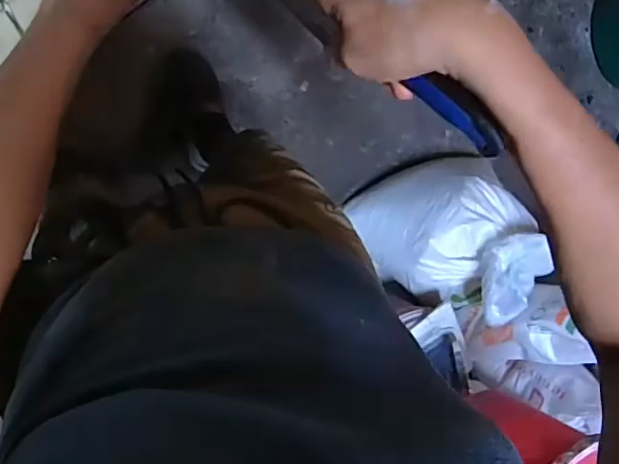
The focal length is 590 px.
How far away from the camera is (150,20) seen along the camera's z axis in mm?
1167

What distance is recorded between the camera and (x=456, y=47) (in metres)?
0.306

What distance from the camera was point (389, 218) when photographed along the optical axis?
1.378 meters

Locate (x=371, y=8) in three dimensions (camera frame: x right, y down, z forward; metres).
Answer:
(0.039, -0.128, 0.323)

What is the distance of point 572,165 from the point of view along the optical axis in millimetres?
303

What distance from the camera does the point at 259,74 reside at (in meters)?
1.290

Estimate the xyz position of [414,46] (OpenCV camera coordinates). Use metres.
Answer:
(0.062, -0.104, 0.319)

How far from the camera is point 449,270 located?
1280 millimetres

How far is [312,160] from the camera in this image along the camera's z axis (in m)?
1.421

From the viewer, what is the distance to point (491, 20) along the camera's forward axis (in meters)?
0.298

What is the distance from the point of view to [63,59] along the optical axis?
1.108 ft
